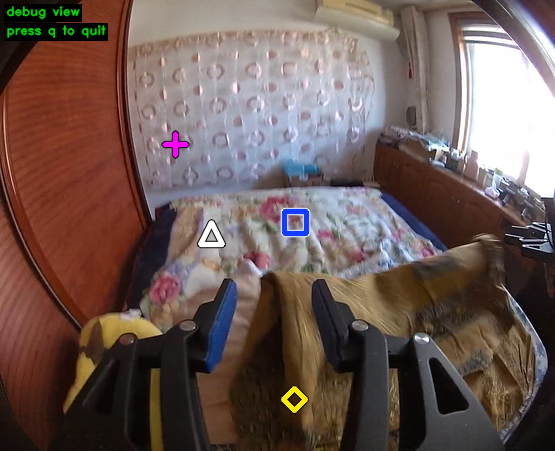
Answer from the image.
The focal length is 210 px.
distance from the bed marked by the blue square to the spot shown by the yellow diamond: 96.3 centimetres
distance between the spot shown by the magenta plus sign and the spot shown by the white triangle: 120.1 centimetres
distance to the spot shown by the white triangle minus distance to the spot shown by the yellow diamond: 85.2 centimetres
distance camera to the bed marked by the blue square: 103.6 centimetres
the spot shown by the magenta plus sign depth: 163.4 centimetres
